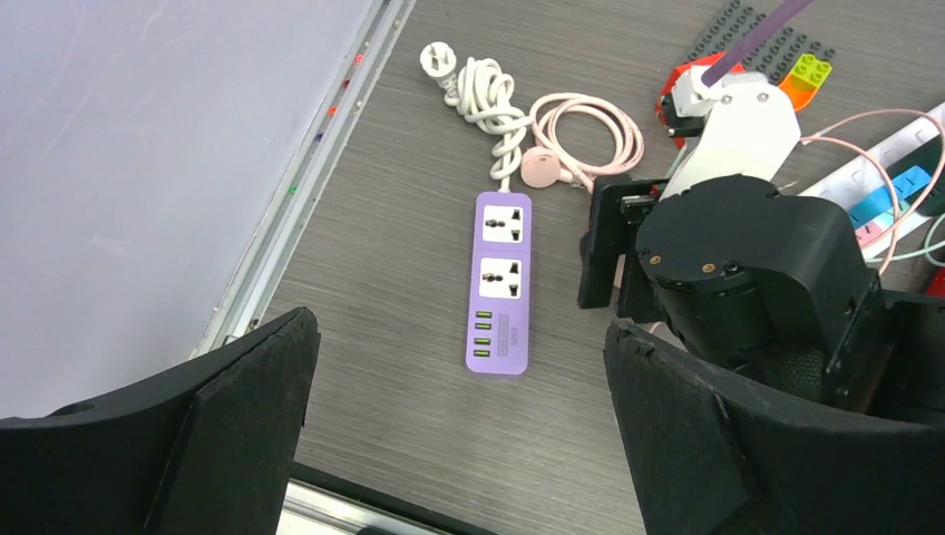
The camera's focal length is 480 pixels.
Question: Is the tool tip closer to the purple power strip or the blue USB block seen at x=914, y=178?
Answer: Nearer: the purple power strip

